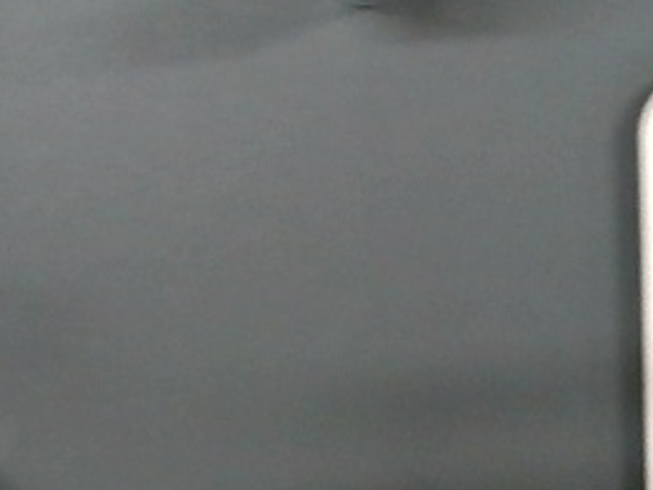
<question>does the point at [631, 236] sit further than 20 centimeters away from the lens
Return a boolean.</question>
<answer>true</answer>
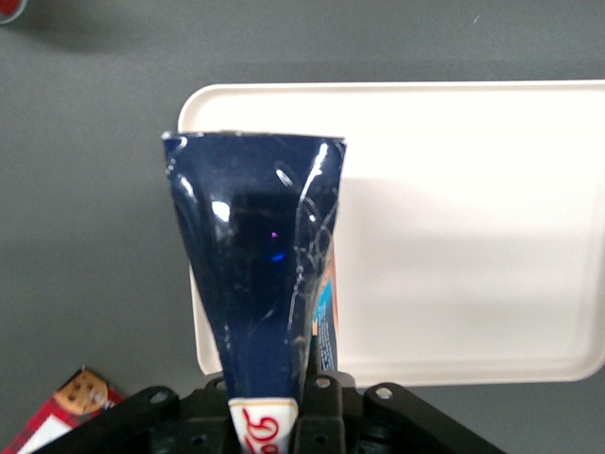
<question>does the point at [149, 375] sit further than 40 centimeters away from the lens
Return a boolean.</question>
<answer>false</answer>
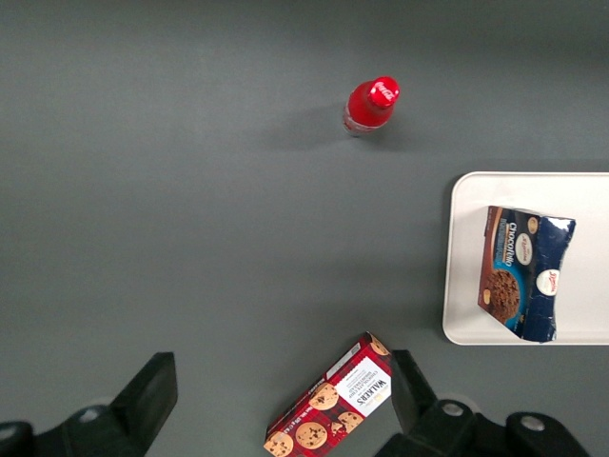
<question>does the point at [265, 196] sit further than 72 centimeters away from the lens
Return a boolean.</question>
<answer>false</answer>
